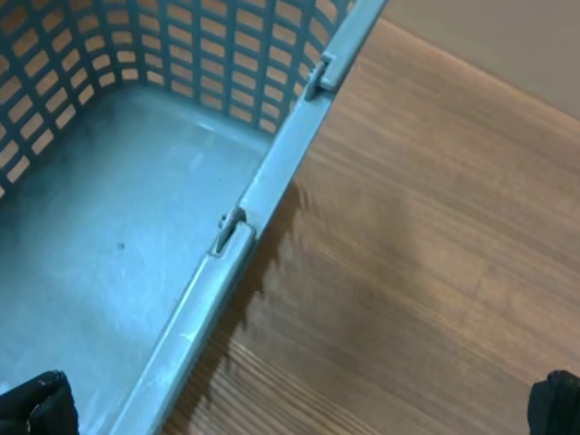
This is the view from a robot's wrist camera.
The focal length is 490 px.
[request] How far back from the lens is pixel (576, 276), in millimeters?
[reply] Around 533 mm
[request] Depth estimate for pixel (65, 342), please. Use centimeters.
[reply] Around 43.7 cm
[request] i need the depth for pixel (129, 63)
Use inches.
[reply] Around 21.5 in
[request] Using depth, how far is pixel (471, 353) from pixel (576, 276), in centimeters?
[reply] Around 16.7 cm
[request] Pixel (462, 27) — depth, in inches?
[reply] Around 25.7 in
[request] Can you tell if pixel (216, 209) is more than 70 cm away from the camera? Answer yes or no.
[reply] No
